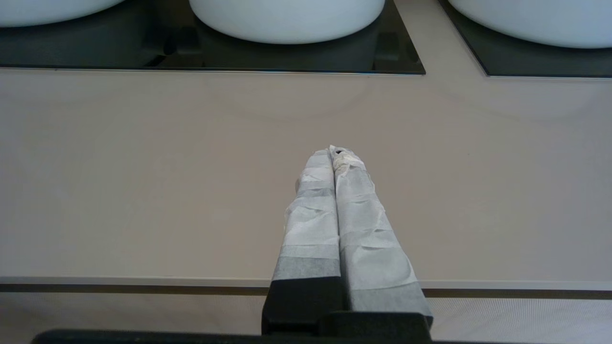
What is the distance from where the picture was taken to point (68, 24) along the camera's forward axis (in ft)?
1.478

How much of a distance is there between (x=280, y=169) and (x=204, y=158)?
0.246ft

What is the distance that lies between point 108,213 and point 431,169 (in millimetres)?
289

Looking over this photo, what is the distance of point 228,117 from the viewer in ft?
1.091

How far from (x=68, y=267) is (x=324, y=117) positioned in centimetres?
25.9

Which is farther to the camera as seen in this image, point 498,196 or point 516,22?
point 516,22

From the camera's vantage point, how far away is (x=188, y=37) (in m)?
0.435

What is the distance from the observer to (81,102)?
345mm

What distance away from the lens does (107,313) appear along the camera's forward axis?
214 mm

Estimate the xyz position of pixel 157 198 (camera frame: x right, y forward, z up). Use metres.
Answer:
(-0.131, 0.266, -0.022)

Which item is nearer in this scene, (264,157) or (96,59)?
(264,157)

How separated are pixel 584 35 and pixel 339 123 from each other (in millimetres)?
354

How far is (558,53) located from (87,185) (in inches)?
23.24

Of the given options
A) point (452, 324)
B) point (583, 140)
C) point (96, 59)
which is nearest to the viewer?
point (452, 324)

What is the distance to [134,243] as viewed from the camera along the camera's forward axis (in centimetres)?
24.0

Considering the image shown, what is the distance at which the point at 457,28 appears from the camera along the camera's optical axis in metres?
0.467

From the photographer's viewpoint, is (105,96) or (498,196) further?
(105,96)

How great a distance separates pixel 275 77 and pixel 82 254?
10.52 inches

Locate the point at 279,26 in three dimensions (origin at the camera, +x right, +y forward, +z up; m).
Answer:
(-0.036, 0.393, 0.189)

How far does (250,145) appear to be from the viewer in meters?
0.306

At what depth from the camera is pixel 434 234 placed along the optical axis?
0.249 m

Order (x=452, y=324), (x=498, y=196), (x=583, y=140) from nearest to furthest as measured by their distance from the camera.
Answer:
(x=452, y=324), (x=498, y=196), (x=583, y=140)

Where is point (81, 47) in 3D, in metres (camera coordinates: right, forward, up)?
(-0.309, 0.414, 0.171)
